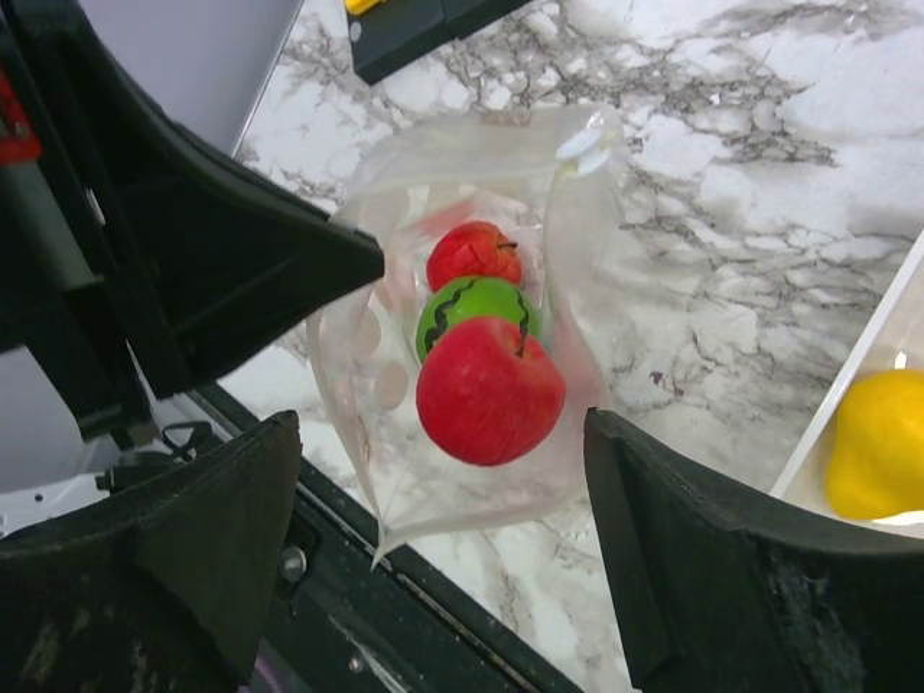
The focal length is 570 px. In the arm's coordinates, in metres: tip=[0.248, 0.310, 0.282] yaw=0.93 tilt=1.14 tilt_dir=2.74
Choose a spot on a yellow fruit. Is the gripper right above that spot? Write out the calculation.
Yellow fruit: at (874, 480)
Where the gripper would land: (645, 451)
Offset right in the picture ≈ 0.120 m
Offset up in the picture ≈ -0.020 m
Picture right, in the arm's axes = (cos(yaw), sin(yaw)) = (cos(0.93), sin(0.93)) = (0.598, 0.802)
Picture up, in the arm's axes = (-sin(yaw), cos(yaw)) = (-0.802, 0.598)
Move = offset right × picture right + offset up × picture up = 0.120 × (0.598, 0.802) + (-0.020) × (-0.802, 0.598) = (0.088, 0.084) m
Target = tip + move = (0.248, 0.310) + (0.088, 0.084) = (0.336, 0.394) m
Distance to move = √(0.088² + 0.084²) = 0.122 m
Lined up (within 0.02 m)? 0.122 ≥ 0.02, so no
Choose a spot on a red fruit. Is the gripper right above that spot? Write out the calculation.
Red fruit: at (488, 386)
Where the gripper would land: (645, 451)
Offset right in the picture ≈ -0.040 m
Offset up in the picture ≈ 0.027 m
Picture right, in the arm's axes = (cos(yaw), sin(yaw)) = (cos(0.93), sin(0.93)) = (0.598, 0.802)
Picture up, in the arm's axes = (-sin(yaw), cos(yaw)) = (-0.802, 0.598)
Move = offset right × picture right + offset up × picture up = -0.040 × (0.598, 0.802) + 0.027 × (-0.802, 0.598) = (-0.046, -0.016) m
Target = tip + move = (0.248, 0.310) + (-0.046, -0.016) = (0.202, 0.294) m
Distance to move = √((-0.046)² + (-0.016)²) = 0.049 m
Lined up (within 0.02 m)? 0.049 ≥ 0.02, so no
